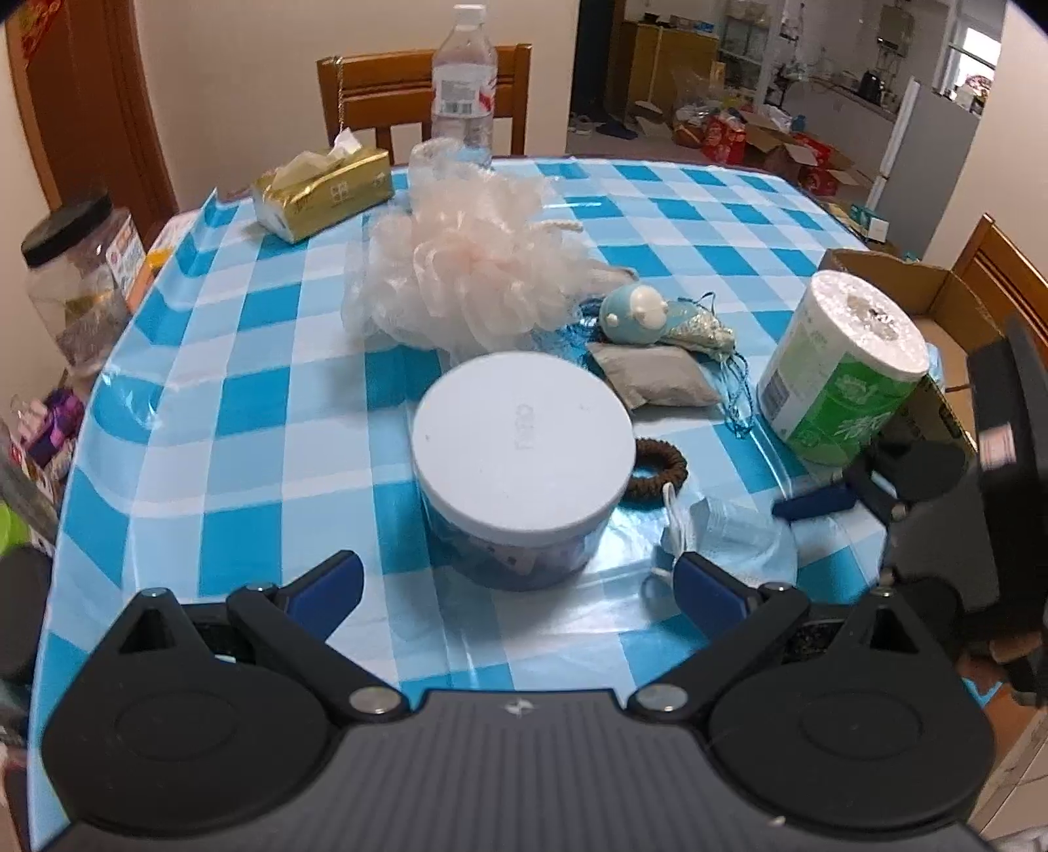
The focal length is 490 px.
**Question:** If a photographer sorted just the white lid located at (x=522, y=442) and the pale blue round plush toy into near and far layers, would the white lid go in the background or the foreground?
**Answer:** the foreground

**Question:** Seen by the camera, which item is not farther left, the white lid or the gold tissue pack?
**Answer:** the white lid

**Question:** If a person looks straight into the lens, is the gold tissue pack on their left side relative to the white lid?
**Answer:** no

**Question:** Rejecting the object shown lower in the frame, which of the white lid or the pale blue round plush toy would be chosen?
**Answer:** the pale blue round plush toy

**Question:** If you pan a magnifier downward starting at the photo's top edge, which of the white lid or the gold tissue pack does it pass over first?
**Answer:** the gold tissue pack

